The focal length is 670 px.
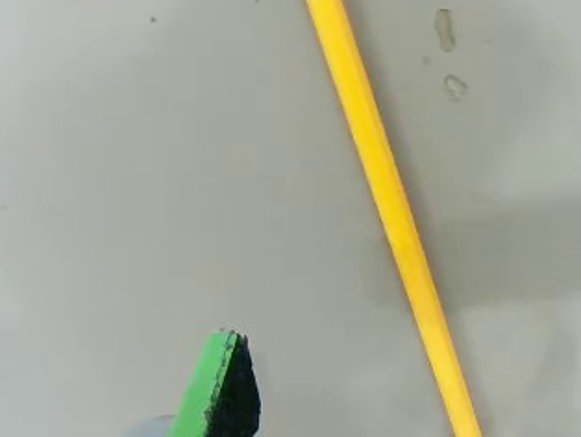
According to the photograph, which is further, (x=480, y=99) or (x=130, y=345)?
(x=130, y=345)

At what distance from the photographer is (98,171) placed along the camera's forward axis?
0.180 m

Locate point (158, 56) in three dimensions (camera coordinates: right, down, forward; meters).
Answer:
(-0.034, -0.040, 0.165)

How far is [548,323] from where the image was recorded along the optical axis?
0.593 feet

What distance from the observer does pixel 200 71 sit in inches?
6.49

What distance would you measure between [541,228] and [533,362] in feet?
0.146

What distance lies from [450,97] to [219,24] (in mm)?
60

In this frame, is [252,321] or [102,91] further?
[252,321]

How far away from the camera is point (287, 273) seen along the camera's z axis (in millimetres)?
185

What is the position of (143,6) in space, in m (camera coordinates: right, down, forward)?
(-0.038, -0.052, 0.160)

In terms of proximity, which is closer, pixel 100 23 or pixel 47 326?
pixel 100 23

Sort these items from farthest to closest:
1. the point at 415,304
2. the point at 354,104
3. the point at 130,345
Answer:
the point at 130,345, the point at 415,304, the point at 354,104

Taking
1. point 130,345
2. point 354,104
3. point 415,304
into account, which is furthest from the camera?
point 130,345

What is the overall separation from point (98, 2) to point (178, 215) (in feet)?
0.198

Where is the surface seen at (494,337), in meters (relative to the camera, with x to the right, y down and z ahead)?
(0.058, 0.035, 0.185)

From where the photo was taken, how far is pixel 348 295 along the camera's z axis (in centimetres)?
18.5

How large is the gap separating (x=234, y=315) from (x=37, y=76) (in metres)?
0.086

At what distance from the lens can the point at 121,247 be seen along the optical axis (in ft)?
0.622

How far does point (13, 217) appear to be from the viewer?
191 millimetres

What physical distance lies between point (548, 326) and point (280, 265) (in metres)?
0.078

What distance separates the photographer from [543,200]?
0.166 meters

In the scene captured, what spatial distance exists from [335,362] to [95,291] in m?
0.075

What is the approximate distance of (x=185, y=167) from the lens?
17.6cm
